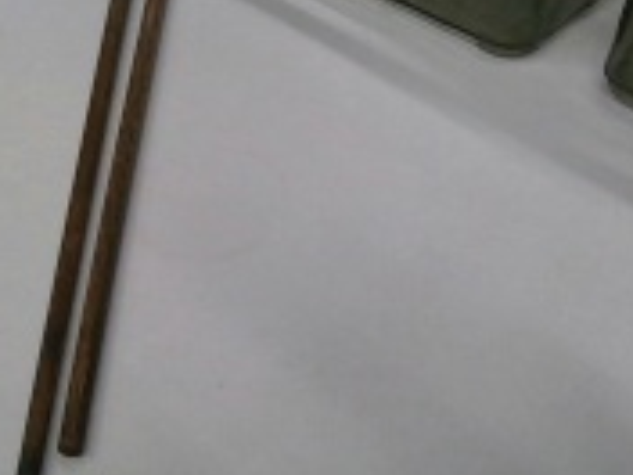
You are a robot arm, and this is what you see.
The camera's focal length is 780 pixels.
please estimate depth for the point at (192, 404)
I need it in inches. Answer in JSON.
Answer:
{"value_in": 6.1}
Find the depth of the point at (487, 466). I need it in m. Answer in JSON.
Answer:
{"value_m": 0.145}
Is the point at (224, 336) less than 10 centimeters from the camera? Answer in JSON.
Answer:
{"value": false}
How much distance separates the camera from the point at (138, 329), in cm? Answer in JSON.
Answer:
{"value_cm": 16.9}
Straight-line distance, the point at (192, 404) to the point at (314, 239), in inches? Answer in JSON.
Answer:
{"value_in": 2.0}
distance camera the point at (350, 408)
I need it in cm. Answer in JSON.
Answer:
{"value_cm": 15.4}
